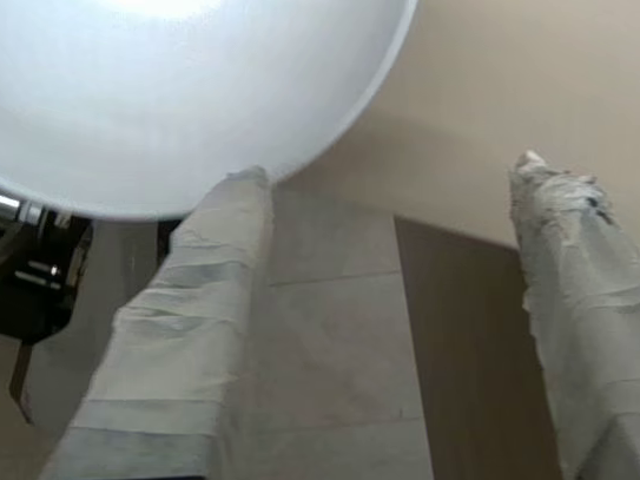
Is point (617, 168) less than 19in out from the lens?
yes
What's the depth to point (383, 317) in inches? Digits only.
52.7
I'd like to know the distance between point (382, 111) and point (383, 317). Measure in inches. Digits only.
45.1
